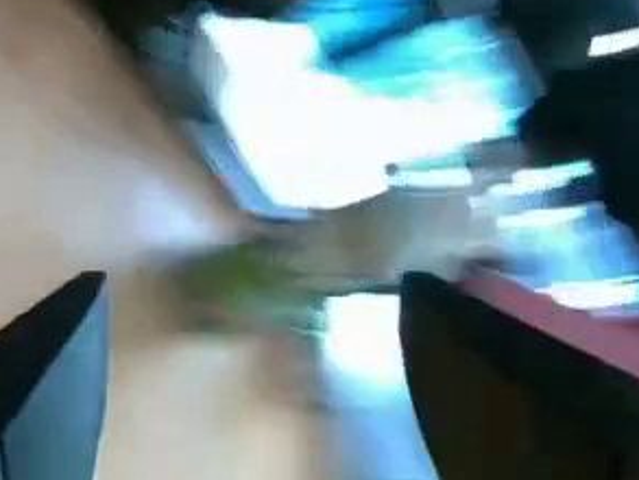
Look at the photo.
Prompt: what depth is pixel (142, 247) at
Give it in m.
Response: 0.43 m.

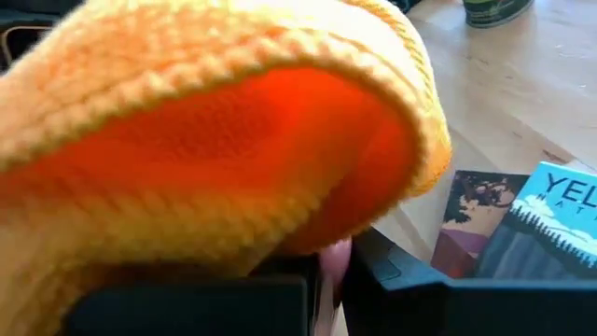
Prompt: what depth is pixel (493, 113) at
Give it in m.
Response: 0.29 m.

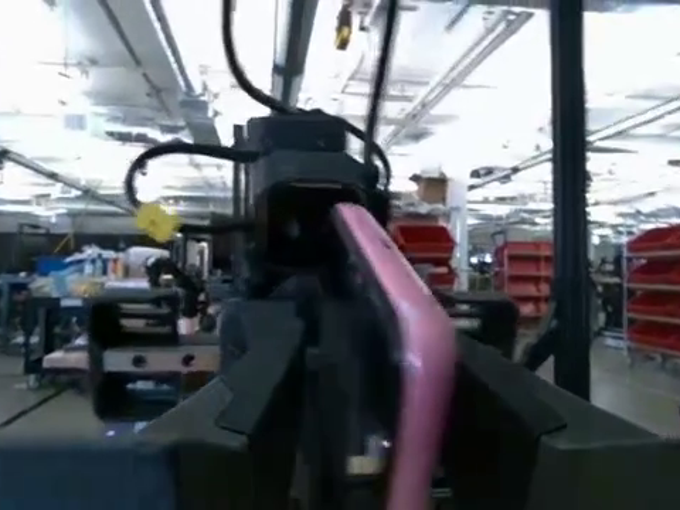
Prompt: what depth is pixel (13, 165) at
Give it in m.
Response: 4.56 m.

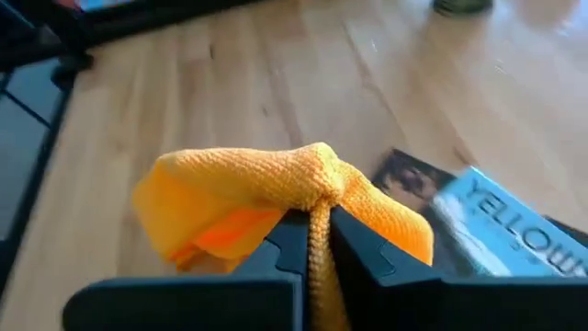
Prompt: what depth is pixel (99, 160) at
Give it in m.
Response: 0.30 m.

